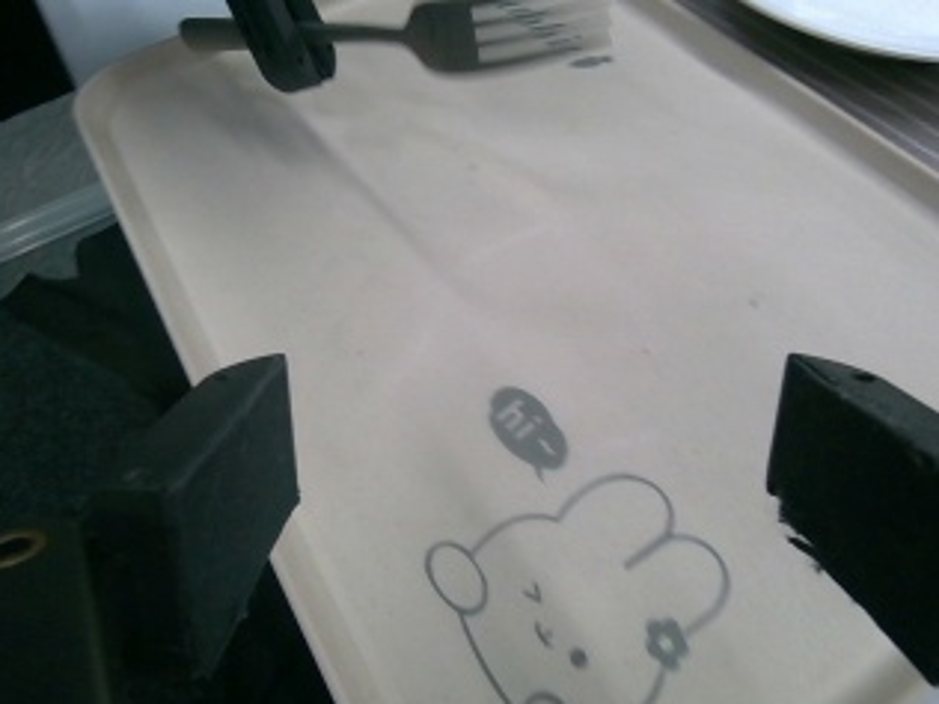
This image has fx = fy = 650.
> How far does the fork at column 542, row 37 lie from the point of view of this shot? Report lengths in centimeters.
Looks like 31.6 centimeters.
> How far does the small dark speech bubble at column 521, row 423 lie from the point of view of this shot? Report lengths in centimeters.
Looks like 20.8 centimeters.
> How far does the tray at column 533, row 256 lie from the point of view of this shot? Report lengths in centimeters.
Looks like 24.4 centimeters.
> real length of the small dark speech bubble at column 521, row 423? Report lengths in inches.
Approximately 1.2 inches.
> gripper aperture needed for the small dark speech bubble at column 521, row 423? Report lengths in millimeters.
Around 17 millimeters across.
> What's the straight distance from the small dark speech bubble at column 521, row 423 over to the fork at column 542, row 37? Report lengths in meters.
That's roughly 0.209 meters.
